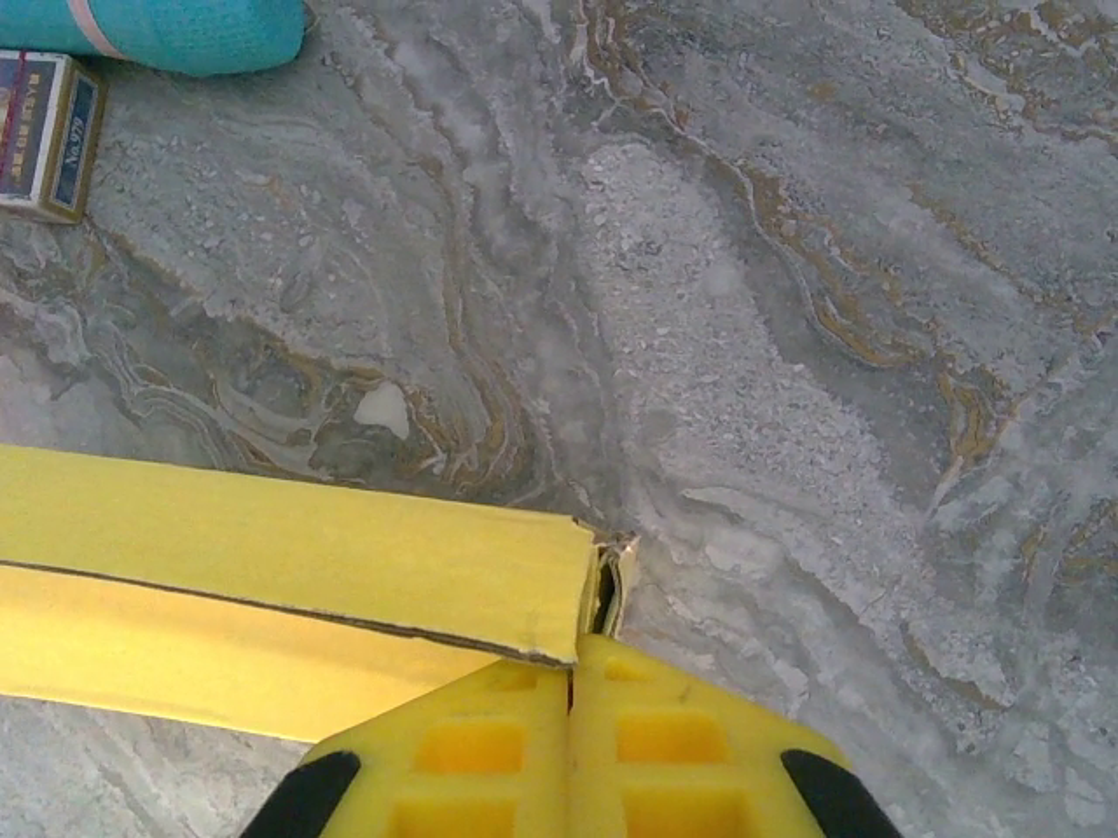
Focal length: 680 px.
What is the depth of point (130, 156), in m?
0.27
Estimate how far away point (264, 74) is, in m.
0.26
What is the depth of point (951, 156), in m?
0.23
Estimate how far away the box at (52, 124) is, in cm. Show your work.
Actual size ≈ 6.2 cm
Edges: (52, 54), (52, 220)
Size in the image = 220 - 54 = 166 px
Depth = focal length × actual size / size in the image = 680 × 6.2 / 166 = 25.4 cm
